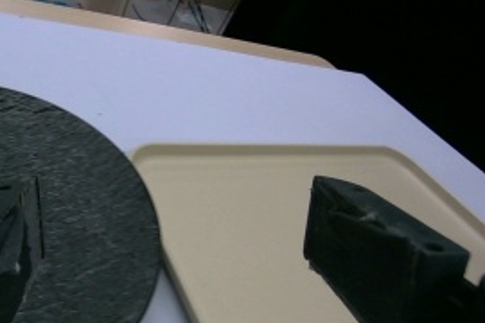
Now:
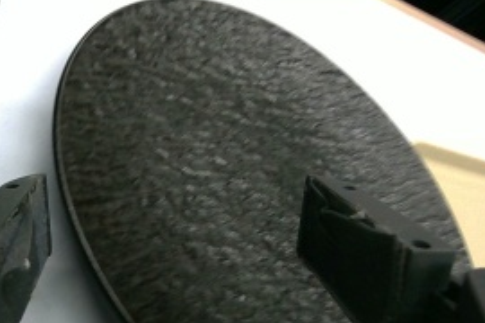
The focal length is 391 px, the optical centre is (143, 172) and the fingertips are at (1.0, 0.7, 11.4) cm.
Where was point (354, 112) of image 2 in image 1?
[70, 136]
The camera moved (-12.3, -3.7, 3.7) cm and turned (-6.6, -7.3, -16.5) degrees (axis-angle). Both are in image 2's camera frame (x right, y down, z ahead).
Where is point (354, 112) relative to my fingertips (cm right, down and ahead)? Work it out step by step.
Match in image 1: (70, 136)
Lens distortion: small
Corrected for the turn = (70, 136) rotated by (6.6, 7.3, 16.5) degrees = (139, 79)
Disparity in x = 139 - 354 = -215 px
Pixels from centre = 139 - 143 = -4 px
Depth = (focal length * move right - pixels from centre * move ahead) / disparity = (391 * (-12.3) - (-4) * 3.7) / (-215) = (-4809.3 - (-14.8)) / (-215) = -4794.5 / (-215) = 22.3 cm
Right of the camera = (x - centre x) * depth / focal length = (354 - 143) * 22.3 / 391 = 12.0 cm
Down from the camera = (y - centre y) * depth / focal length = (112 - 172) * 22.3 / 391 = -3.4 cm
From the fingertips = (right, down, depth) - fingertips = (12.0, -3.4, 22.3) - (1.0, 0.7, 11.4) = (11.0, -4.1, 10.9) cm
Is that point where the fingertips would close? no
